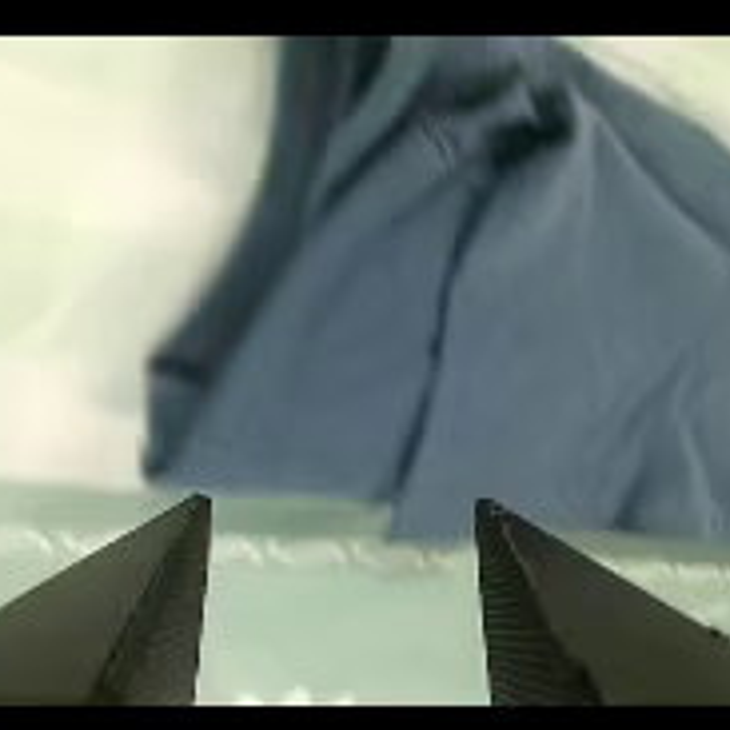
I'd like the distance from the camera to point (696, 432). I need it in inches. ~16 inches
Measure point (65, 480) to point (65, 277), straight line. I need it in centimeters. ~6 centimeters
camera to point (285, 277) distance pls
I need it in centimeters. ~30 centimeters
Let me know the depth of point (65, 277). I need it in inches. ~11 inches
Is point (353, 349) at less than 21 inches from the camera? yes
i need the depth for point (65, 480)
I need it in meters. ~0.28 meters
